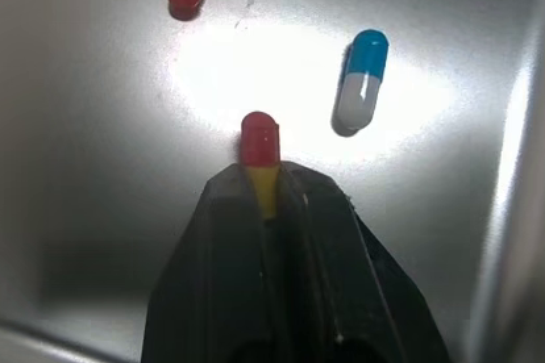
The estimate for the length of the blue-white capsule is 21 millimeters.
